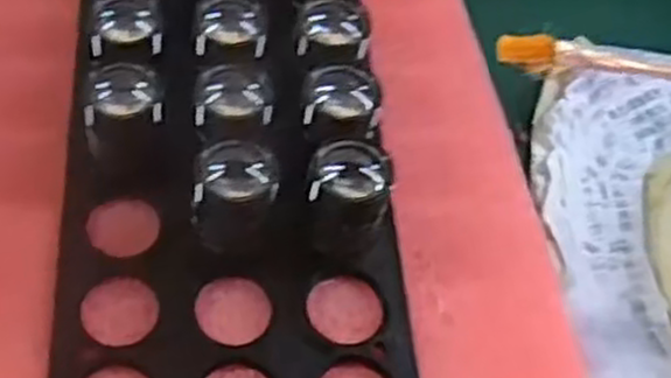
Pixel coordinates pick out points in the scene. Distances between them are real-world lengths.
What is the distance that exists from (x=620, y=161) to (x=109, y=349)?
181 millimetres

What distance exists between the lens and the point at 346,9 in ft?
0.893

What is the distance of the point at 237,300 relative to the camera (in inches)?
9.91

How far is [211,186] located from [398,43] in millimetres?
108

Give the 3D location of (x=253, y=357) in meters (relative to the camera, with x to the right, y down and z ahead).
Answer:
(-0.023, 0.047, 0.243)

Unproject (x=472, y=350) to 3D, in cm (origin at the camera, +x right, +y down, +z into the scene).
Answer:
(3.8, 4.6, 25.6)

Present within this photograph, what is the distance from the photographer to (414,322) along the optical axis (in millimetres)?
259

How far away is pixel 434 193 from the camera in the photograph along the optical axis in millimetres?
283

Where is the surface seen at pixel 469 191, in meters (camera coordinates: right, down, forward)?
(0.042, 0.001, 0.285)

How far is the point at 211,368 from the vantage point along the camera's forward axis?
24.0 cm

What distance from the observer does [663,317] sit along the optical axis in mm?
277

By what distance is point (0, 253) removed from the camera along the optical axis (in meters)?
0.257

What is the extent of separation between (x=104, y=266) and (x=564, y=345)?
0.134 m

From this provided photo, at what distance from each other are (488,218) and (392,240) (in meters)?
0.033

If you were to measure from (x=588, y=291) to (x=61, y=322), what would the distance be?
16.0cm

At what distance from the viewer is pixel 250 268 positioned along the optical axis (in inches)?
10.06

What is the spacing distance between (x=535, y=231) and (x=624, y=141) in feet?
0.189

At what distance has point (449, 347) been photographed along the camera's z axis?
0.256 metres
